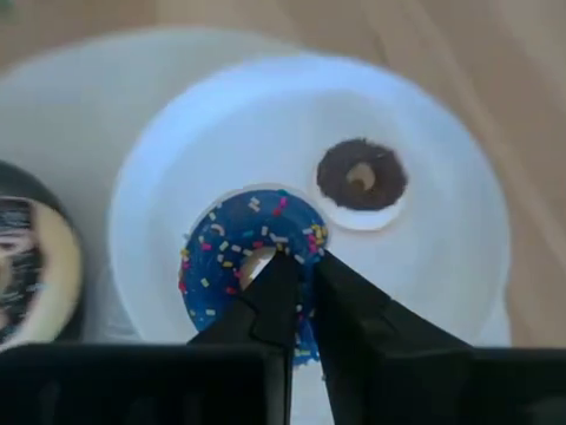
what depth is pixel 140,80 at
About 24.9 centimeters
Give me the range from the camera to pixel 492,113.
About 24.8 centimeters
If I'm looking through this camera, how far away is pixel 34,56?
About 26.1 centimeters
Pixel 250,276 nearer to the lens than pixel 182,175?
Yes
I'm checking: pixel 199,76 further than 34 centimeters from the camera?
No
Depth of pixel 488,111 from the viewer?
About 24.8 centimeters
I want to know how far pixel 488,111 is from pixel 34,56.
About 31.2 centimeters
